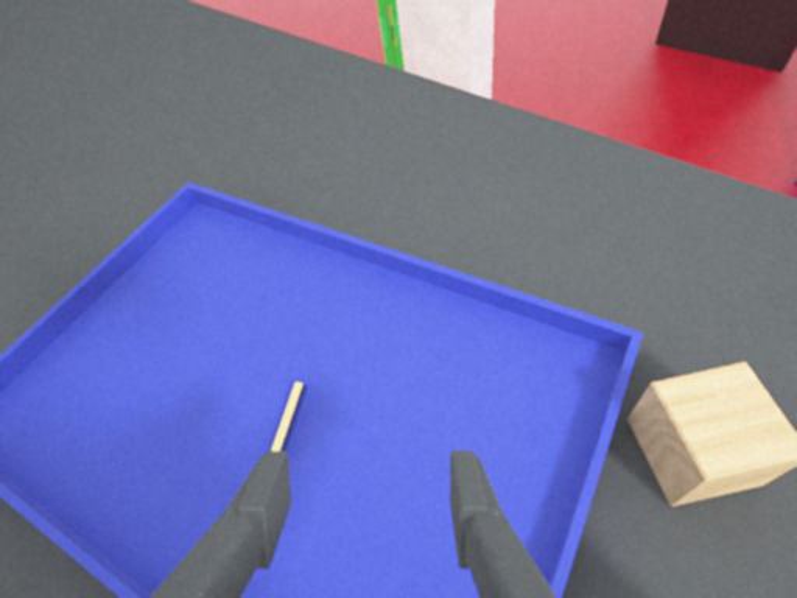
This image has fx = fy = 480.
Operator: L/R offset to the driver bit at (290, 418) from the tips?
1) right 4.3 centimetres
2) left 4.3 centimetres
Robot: 2)
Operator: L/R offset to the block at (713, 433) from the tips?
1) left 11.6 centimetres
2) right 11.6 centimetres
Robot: 2)
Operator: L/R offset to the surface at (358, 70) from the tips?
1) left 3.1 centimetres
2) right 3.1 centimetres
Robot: 1)
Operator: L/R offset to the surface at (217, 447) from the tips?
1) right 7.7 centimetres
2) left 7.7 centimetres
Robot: 2)
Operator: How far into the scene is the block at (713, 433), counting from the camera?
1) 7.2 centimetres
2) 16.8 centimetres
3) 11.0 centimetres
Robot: 2)
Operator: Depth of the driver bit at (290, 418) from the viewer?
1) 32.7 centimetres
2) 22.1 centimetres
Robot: 2)
